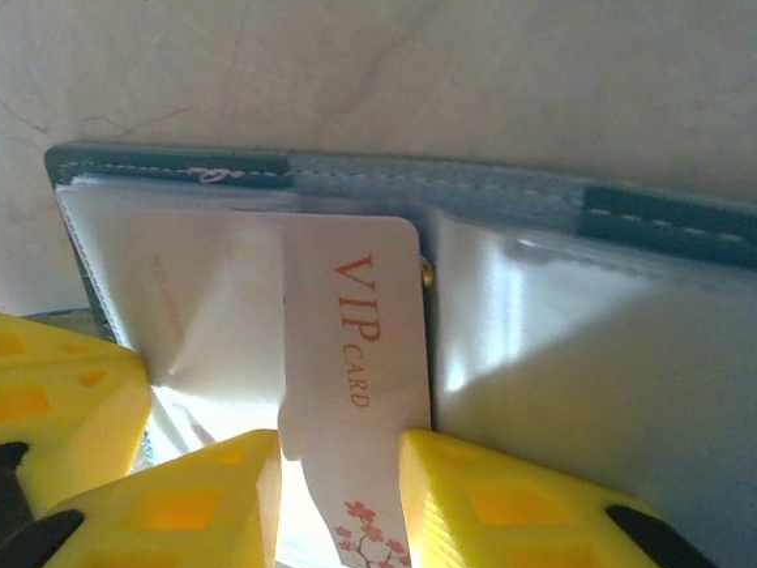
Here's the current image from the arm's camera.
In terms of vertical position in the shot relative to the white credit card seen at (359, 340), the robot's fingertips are further down.
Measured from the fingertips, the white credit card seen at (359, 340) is 25 millimetres away.
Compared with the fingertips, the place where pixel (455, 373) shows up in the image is higher.
